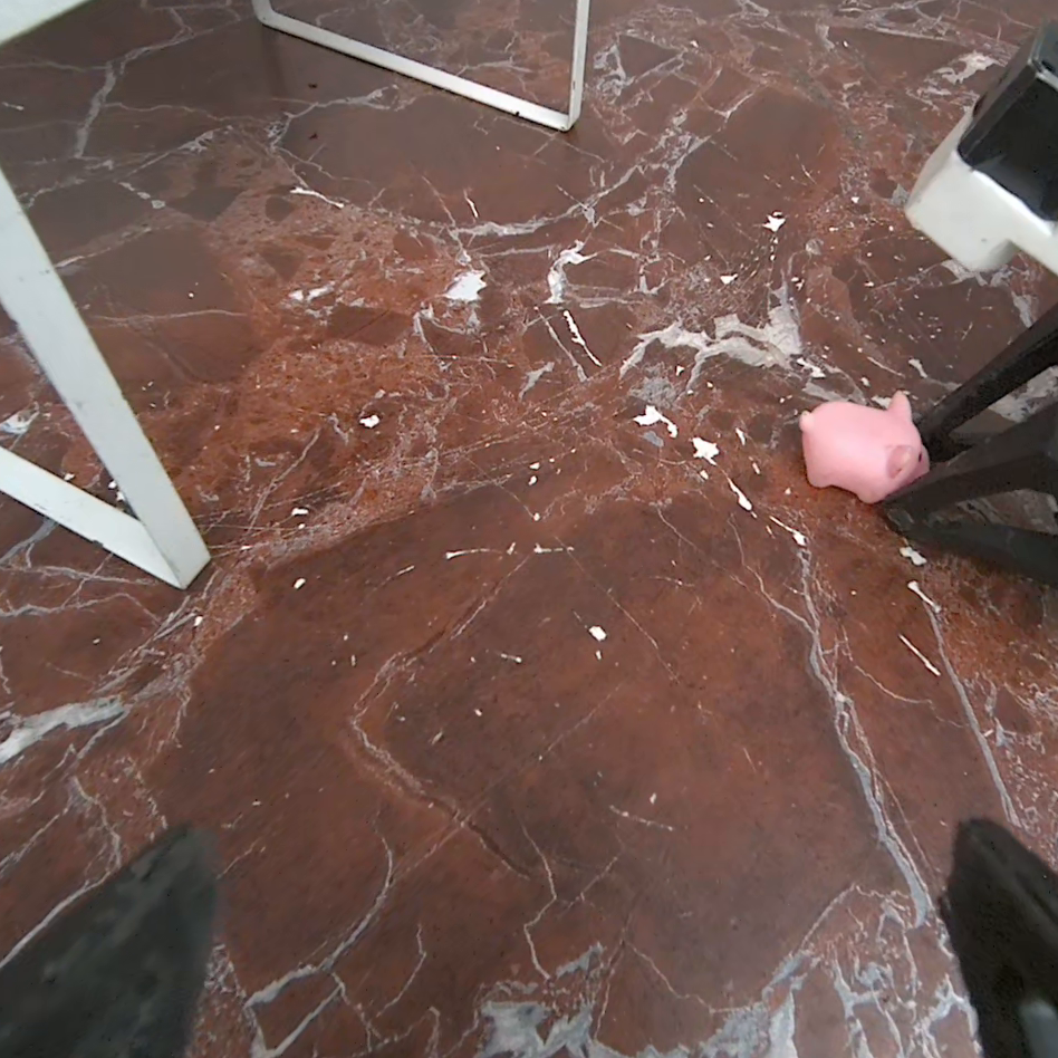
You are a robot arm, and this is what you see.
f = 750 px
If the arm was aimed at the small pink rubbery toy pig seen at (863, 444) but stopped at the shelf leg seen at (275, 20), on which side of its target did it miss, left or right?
left

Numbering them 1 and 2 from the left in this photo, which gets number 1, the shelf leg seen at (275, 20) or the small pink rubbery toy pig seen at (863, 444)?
the shelf leg

